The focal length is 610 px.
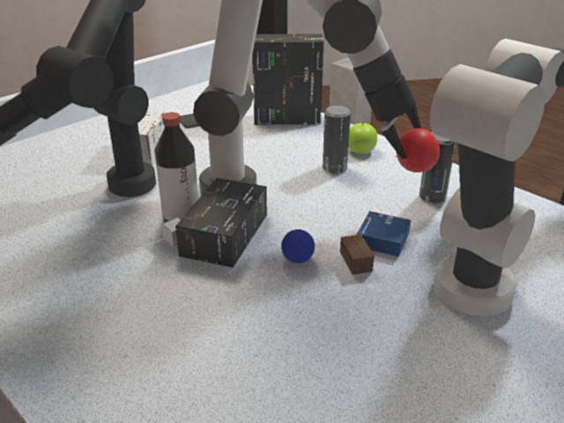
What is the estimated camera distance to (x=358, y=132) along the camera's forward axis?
4.308ft

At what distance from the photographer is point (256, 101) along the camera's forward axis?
1.449m

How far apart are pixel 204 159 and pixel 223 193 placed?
10.44 inches

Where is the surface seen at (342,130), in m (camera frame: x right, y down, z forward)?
(0.121, -0.161, 1.220)

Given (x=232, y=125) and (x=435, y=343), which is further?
(x=232, y=125)

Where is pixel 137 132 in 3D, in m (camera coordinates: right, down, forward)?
(-0.275, -0.150, 1.160)

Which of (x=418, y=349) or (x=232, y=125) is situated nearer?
(x=418, y=349)

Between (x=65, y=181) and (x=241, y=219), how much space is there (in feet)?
1.473

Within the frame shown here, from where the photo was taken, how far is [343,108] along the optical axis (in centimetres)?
122.7

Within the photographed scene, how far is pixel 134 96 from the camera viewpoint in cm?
110.8

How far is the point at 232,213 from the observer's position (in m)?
1.028

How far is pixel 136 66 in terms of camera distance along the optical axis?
61.08 inches

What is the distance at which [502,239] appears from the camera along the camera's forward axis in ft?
2.714

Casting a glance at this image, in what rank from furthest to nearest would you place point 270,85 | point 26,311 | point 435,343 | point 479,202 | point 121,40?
point 270,85
point 121,40
point 26,311
point 435,343
point 479,202

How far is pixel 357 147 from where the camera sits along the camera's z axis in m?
1.320

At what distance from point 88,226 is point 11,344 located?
297 millimetres

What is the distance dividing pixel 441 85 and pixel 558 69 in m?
0.437
